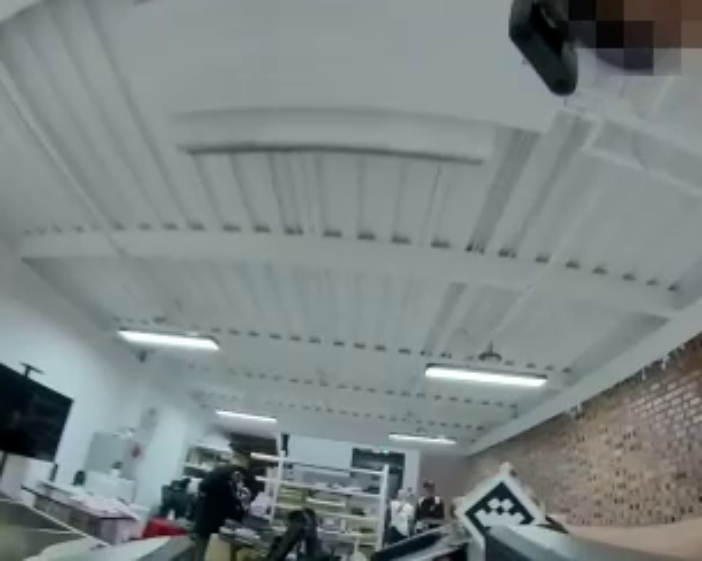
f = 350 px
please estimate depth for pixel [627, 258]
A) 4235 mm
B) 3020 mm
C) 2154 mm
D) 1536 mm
C

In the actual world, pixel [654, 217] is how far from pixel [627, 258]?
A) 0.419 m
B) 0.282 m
A

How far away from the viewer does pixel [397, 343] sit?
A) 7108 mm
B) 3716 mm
B

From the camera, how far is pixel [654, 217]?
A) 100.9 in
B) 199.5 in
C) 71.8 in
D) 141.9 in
C

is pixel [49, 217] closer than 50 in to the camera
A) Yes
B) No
B

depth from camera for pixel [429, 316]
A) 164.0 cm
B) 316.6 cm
B

